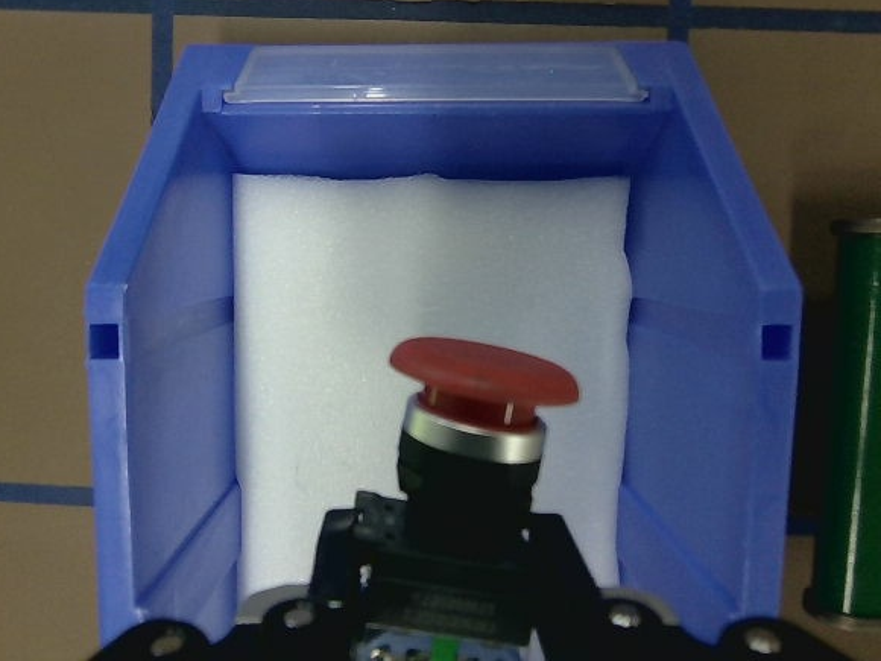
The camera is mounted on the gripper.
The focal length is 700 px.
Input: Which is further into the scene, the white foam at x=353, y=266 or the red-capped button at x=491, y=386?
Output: The white foam
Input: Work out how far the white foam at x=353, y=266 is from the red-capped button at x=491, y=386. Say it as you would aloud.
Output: Seven inches
